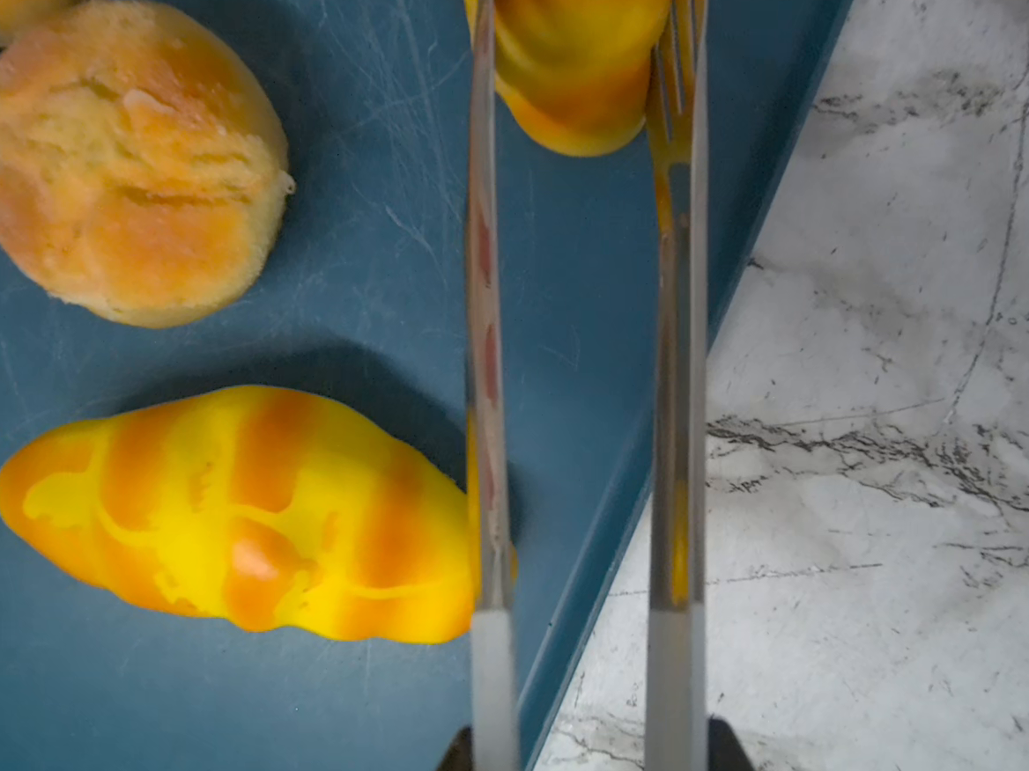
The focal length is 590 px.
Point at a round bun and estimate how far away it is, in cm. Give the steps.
Location: (128, 165)
Edge pixels: (19, 267), (243, 64)
Size in the image = √((243 − 19)² + (267 − 64)²) = 302 px
Actual size ≈ 6.6 cm
Depth = focal length × actual size / size in the image = 590 × 6.6 / 302 = 12.9 cm
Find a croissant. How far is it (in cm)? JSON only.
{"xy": [240, 510], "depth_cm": 13.7}
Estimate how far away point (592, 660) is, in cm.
19.8
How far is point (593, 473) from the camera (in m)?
0.18
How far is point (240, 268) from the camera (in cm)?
14.1
